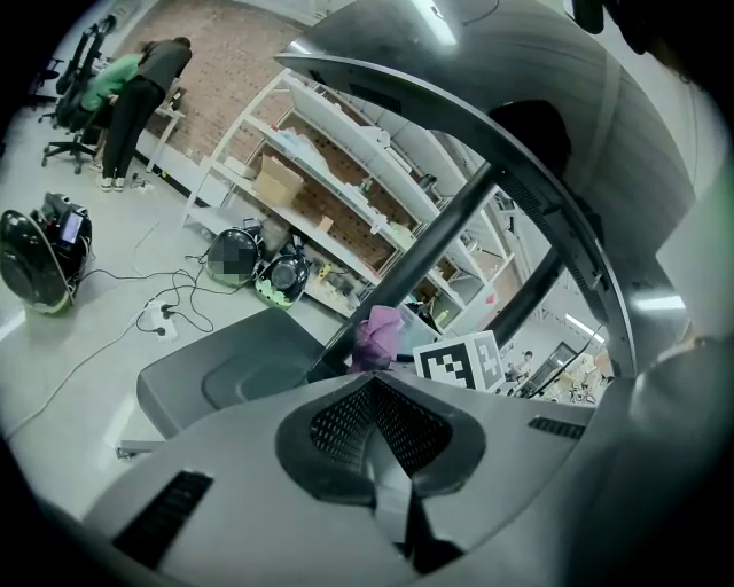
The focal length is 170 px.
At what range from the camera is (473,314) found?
7.315 feet

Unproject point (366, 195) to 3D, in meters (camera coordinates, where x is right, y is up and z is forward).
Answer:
(-0.034, 1.080, 1.852)

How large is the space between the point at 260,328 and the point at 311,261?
1755 millimetres

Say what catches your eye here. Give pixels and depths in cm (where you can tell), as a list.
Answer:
- base plate [218,374]: 12.9 cm
- cloth [379,335]

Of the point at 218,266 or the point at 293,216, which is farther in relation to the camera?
the point at 293,216

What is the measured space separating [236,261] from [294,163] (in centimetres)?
128.3

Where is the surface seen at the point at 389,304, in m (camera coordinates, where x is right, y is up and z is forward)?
(0.033, -0.025, 0.280)

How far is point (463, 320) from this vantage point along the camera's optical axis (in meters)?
2.220

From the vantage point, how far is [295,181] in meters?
1.020

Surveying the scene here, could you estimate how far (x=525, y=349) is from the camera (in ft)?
11.532

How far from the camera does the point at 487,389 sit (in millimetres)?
132

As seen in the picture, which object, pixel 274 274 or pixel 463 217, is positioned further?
pixel 274 274

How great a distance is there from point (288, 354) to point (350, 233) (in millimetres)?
1946

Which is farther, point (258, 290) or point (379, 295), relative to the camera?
point (258, 290)

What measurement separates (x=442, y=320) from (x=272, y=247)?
220.3cm

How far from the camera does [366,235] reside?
2.067 meters

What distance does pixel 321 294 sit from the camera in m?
1.582

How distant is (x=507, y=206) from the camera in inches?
79.36
